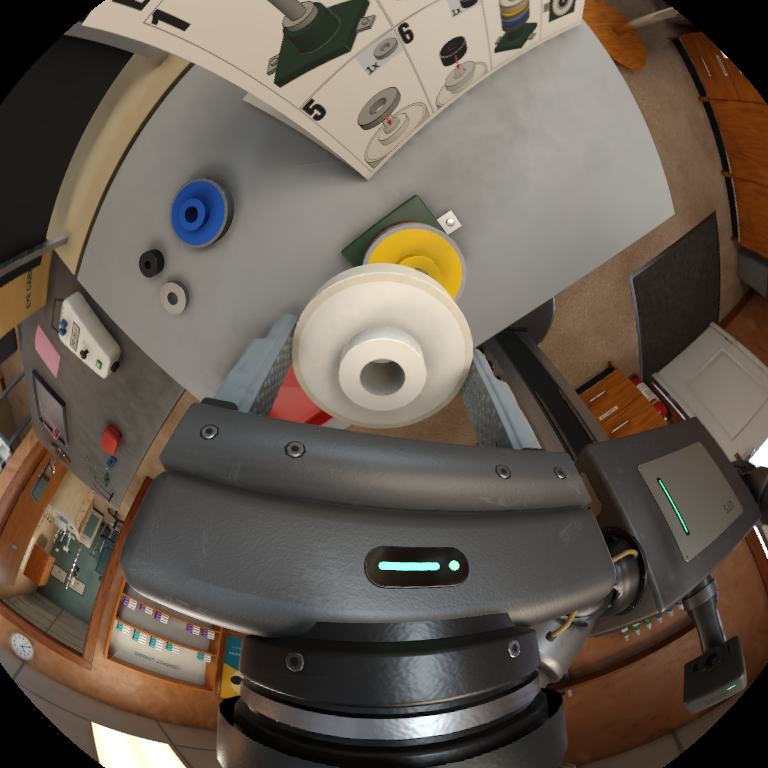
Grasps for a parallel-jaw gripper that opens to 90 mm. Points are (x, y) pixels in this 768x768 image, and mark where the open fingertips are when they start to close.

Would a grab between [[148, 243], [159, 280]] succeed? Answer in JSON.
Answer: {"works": true}

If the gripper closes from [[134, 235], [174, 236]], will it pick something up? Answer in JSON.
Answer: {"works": false, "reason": "misses"}

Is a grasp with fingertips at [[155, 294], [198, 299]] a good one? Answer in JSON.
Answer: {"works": true}

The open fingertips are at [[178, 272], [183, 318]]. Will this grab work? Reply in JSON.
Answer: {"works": true}

